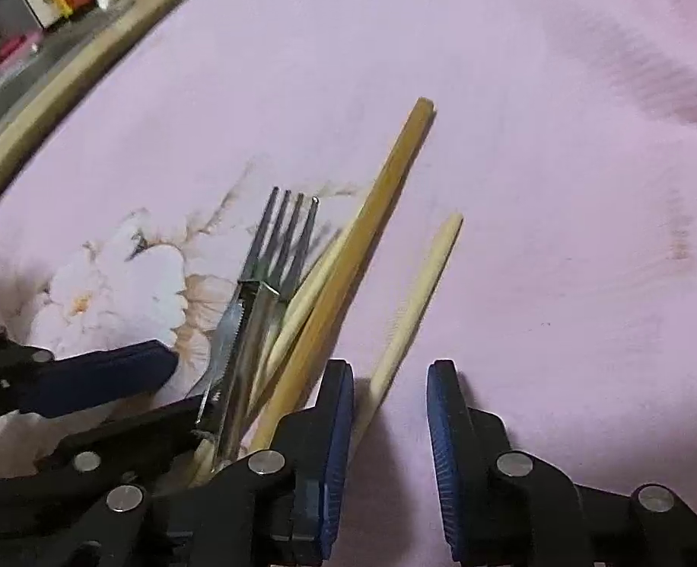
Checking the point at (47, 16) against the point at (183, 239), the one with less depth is the point at (183, 239).
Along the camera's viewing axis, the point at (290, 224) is 0.172 m out.
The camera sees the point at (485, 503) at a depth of 0.074 m.
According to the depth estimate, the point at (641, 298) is 0.113 m from the camera.
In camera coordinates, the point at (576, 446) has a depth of 0.101 m.
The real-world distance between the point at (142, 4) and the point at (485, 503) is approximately 0.637 m.
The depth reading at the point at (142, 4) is 0.481 m.
